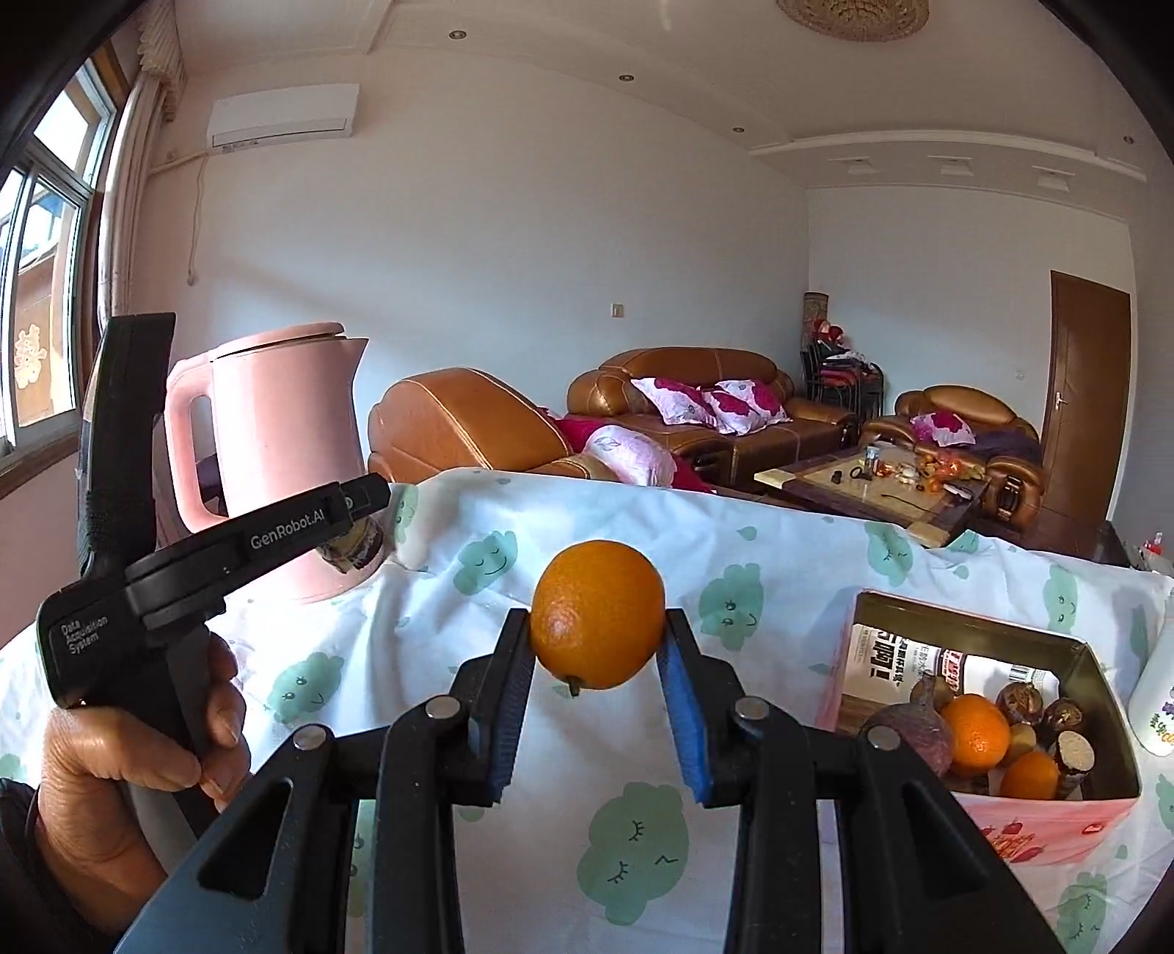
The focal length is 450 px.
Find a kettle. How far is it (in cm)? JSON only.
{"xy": [279, 389], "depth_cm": 25.9}
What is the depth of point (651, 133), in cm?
243.1
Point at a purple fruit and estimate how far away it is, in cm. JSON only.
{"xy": [923, 730], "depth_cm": 13.5}
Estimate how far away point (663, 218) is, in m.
2.731
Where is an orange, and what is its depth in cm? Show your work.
Position in the image: (596, 614)
Edge pixels: (597, 540), (597, 688)
Span in the image = 688 − 540 = 148 px
Physical span ≈ 3.8 cm
Depth = focal length × physical span / span in the image = 450 × 3.8 / 148 = 11.6 cm
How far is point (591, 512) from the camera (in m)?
0.344
